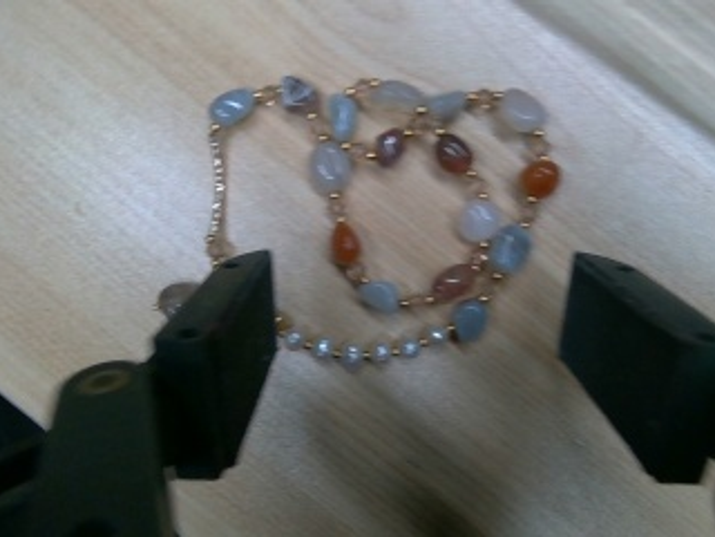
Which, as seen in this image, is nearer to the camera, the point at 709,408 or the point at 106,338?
the point at 709,408

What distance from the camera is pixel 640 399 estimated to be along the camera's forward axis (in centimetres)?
7.1

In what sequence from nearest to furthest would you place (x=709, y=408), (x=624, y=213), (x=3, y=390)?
(x=709, y=408) < (x=624, y=213) < (x=3, y=390)

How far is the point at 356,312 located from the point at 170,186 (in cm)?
5.4

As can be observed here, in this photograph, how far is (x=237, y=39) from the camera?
0.376 ft

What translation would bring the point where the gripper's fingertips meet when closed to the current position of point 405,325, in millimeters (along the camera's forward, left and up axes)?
(2, 3, -7)

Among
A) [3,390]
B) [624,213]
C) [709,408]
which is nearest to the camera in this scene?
[709,408]

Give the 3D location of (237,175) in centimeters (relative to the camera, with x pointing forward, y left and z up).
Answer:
(11.7, 2.8, 2.2)

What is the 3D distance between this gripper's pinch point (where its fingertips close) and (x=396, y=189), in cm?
2.5

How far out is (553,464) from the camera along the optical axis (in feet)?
0.36

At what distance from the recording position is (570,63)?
0.10 metres

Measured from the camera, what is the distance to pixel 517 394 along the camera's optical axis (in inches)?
4.38

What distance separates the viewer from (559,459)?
111 millimetres

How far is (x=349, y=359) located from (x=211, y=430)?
5.0 centimetres

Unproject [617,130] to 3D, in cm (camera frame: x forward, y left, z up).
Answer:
(10.4, -5.8, 3.0)

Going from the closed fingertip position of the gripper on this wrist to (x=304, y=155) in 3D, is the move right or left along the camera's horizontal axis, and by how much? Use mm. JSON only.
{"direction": "left", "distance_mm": 26}

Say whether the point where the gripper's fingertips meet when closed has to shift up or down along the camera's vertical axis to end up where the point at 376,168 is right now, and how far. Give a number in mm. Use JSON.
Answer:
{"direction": "up", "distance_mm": 29}

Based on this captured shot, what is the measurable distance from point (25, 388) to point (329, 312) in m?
0.08

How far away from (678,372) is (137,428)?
68 millimetres

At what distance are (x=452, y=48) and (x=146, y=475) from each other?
101mm

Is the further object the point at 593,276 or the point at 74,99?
the point at 74,99

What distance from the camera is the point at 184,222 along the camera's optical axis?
4.70 inches

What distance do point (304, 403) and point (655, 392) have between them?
7.7cm

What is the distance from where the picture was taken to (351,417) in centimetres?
11.7

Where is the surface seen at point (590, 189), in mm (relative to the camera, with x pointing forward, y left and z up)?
(106, -52, 18)

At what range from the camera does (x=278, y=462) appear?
0.12m

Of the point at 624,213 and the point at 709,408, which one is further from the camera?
the point at 624,213
